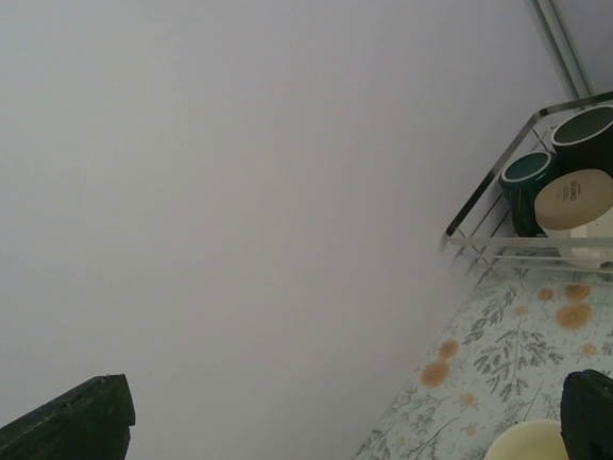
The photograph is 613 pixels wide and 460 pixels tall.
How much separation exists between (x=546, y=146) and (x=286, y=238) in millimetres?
497

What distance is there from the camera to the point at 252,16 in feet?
1.56

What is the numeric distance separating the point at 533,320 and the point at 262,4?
18.78 inches

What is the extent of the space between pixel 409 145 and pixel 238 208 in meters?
0.25

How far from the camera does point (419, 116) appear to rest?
0.60 m

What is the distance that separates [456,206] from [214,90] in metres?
0.36

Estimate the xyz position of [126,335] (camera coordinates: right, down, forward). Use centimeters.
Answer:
(-16.4, 9.6, 42.9)

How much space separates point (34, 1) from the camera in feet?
1.26

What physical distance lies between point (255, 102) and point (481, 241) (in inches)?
13.77

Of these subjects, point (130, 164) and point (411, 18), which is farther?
point (411, 18)

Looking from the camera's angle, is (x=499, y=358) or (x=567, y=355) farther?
(x=499, y=358)

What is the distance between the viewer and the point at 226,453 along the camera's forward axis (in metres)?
0.48

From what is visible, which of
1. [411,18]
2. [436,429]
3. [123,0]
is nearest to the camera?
[123,0]

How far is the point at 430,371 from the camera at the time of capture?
0.59 meters

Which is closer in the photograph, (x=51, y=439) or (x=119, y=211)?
(x=51, y=439)

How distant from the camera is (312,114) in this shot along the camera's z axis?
1.694 feet

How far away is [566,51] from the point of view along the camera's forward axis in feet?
2.39

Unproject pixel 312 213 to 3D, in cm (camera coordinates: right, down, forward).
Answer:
(0.8, -1.9, 52.1)

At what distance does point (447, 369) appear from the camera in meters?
0.57

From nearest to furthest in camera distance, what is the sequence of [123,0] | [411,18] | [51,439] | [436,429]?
[51,439]
[123,0]
[436,429]
[411,18]

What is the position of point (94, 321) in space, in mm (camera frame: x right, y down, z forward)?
(-187, 81, 415)

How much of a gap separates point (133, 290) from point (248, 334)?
12.5cm

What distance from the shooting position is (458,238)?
2.054ft
